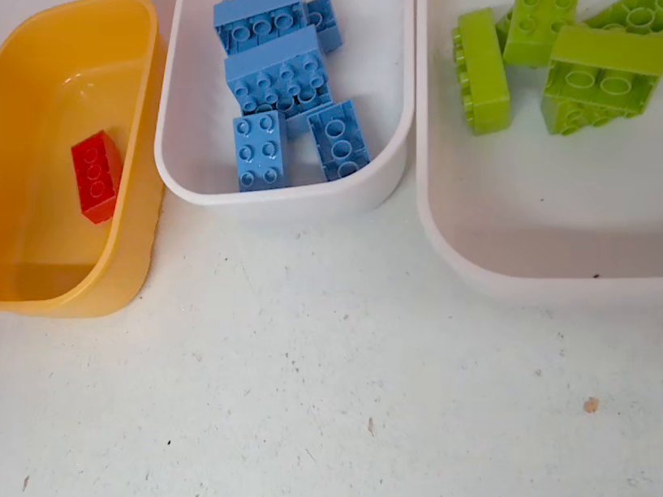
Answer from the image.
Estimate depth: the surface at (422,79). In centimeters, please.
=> 31.5
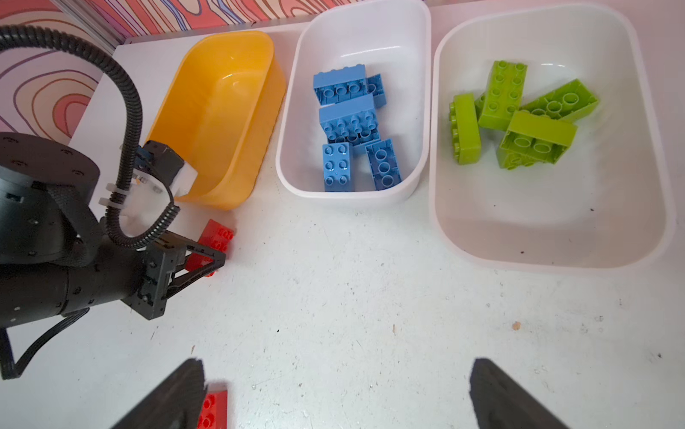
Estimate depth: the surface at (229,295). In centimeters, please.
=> 35.9
